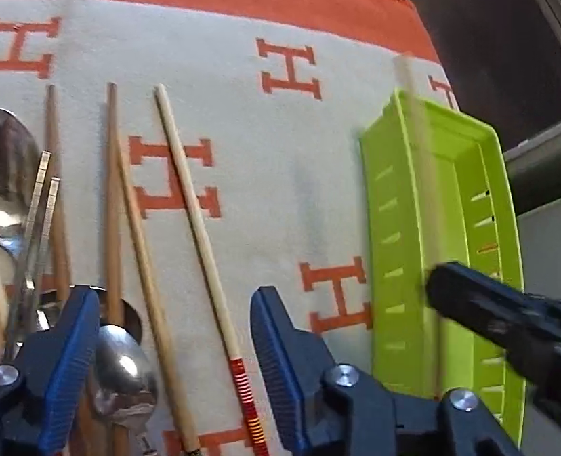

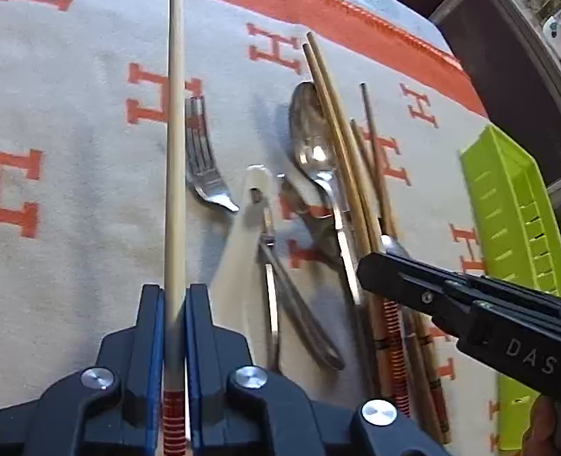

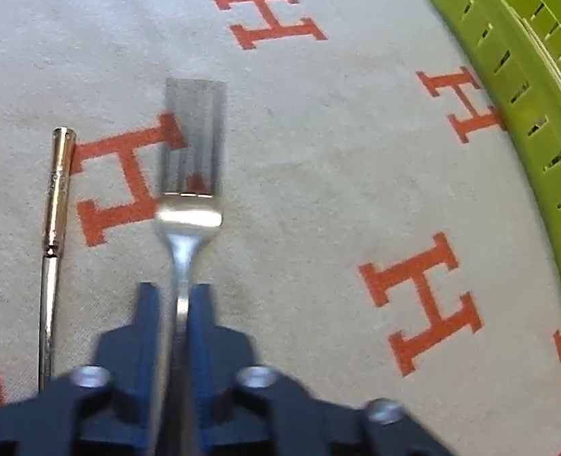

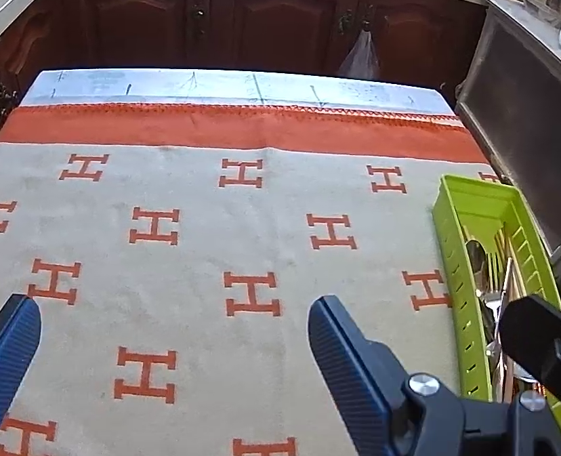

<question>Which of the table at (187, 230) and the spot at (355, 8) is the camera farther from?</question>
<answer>spot at (355, 8)</answer>
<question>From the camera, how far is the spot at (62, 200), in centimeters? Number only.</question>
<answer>38.5</answer>
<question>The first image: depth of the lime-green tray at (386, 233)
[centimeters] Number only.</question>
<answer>24.6</answer>
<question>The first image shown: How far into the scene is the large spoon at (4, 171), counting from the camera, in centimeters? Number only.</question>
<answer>14.9</answer>
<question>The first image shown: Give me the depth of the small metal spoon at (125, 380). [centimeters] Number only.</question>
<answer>15.7</answer>
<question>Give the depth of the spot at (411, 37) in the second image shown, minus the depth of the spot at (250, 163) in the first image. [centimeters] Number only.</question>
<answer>24.5</answer>
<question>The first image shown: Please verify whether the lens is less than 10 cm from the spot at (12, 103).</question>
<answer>no</answer>
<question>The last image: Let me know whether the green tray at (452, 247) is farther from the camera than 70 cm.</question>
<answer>no</answer>
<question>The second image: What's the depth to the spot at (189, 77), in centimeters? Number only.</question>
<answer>23.8</answer>
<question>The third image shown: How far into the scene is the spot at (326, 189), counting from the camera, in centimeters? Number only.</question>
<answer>16.0</answer>
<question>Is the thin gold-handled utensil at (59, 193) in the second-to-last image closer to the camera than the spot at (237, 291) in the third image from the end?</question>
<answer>yes</answer>
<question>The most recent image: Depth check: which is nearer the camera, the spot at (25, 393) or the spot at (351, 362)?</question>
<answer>spot at (351, 362)</answer>
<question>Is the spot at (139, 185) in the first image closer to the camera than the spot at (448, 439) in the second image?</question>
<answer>yes</answer>
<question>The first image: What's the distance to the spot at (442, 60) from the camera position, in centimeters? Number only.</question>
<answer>73.8</answer>
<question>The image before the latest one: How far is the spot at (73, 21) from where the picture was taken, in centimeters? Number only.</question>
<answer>15.6</answer>
